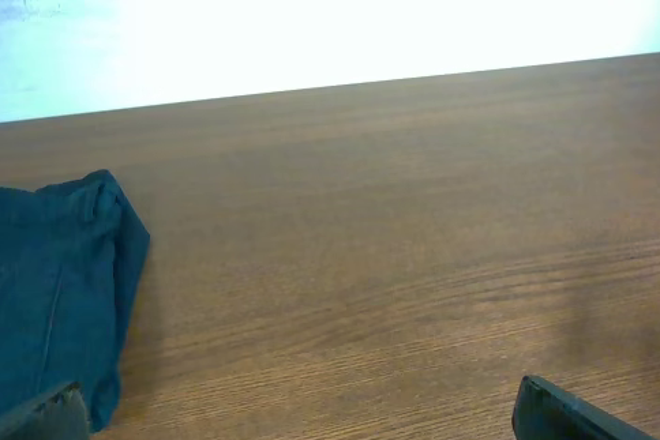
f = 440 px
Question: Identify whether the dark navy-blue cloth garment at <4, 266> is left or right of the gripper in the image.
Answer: I'm going with left.

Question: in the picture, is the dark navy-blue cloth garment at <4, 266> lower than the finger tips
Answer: No.

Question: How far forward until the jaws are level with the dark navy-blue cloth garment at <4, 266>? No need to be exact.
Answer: I'd say 18 centimetres.

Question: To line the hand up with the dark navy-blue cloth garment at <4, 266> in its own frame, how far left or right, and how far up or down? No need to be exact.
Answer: Move 20 centimetres to the left and 7 centimetres down.

